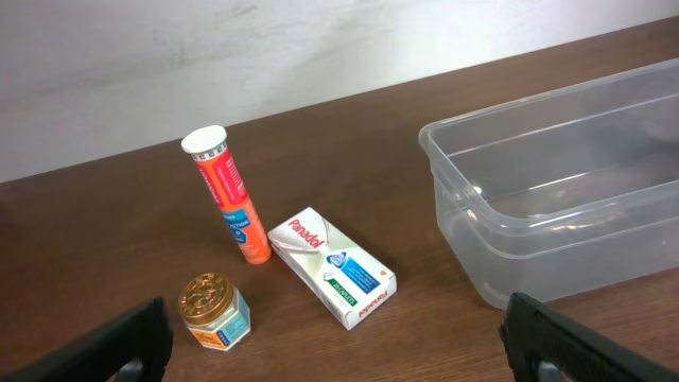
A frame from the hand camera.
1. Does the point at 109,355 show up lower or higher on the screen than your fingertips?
lower
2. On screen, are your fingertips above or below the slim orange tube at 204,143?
below
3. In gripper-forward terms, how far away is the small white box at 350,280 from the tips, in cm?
13.9 cm
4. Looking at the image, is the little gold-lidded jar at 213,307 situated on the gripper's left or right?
left
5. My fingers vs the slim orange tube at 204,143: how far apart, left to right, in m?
left by 0.101 m
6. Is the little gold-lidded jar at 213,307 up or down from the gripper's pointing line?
down
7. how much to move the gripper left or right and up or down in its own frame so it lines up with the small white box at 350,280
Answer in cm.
right by 0.8 cm; down by 10.7 cm
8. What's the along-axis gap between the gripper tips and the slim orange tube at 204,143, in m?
0.174 m
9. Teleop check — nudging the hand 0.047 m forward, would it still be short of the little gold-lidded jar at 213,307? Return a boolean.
true
